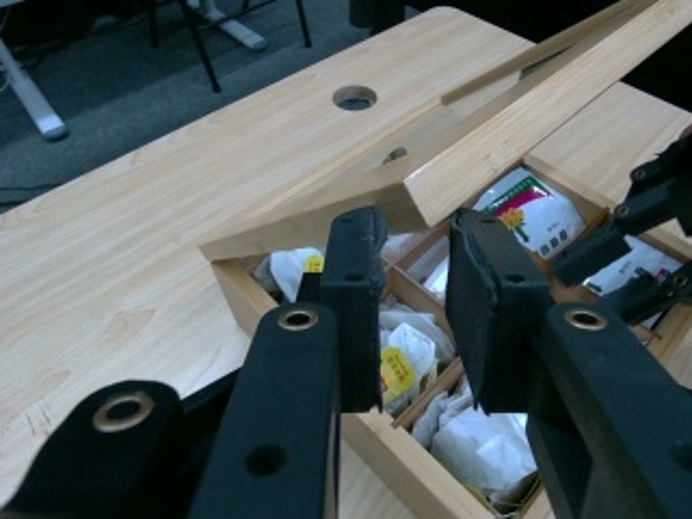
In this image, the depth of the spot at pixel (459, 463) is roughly 23 centimeters.
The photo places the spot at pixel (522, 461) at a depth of 21 centimeters.
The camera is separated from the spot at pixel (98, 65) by 182 centimeters.
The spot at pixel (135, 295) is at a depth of 37 centimeters.
